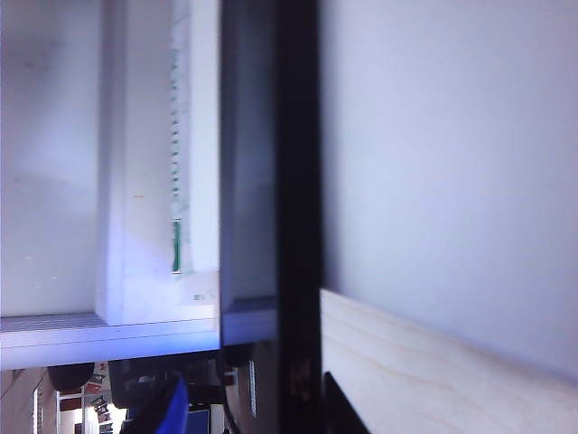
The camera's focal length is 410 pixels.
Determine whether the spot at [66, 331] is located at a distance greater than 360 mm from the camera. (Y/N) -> Y.
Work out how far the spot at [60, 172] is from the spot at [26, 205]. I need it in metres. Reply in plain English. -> Between the spot at [60, 172] and the spot at [26, 205], the distance is 0.060 m.
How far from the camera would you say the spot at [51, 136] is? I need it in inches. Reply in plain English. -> From the lens, the spot at [51, 136] is about 21.7 in away.
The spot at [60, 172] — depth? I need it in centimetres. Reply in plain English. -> From the lens, the spot at [60, 172] is about 55.6 cm away.
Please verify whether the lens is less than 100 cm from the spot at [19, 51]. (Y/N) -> Y.
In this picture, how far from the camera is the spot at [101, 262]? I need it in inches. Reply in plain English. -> From the lens, the spot at [101, 262] is about 22.0 in away.
